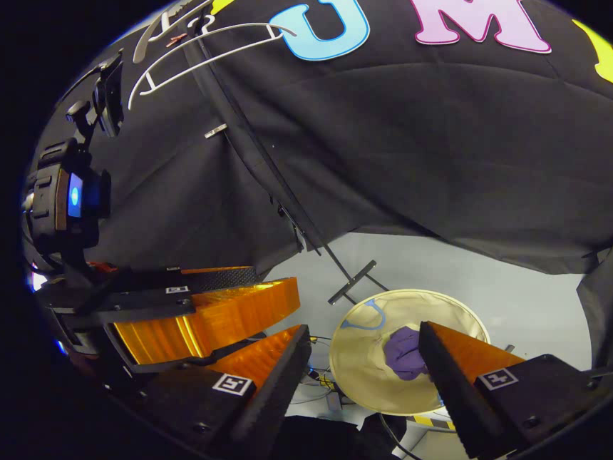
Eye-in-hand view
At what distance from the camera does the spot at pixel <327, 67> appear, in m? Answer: 0.501
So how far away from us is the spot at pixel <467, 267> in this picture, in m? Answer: 0.663
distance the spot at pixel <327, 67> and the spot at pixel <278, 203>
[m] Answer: 0.782
